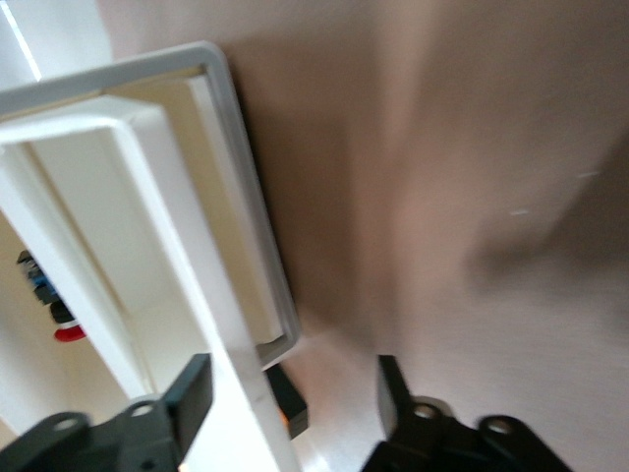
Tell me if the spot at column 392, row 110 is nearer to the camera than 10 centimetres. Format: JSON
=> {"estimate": false}
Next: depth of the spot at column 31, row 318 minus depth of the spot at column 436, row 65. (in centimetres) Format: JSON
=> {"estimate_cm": 16.9}
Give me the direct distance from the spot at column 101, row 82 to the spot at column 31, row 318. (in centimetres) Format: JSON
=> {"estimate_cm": 20.2}
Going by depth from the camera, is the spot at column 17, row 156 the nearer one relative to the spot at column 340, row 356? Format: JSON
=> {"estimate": true}
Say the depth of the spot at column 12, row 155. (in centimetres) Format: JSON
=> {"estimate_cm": 23.8}
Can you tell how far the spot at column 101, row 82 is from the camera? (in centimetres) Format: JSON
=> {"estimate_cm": 22.6}
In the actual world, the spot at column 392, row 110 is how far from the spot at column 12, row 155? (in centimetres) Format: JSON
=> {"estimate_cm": 23.7}
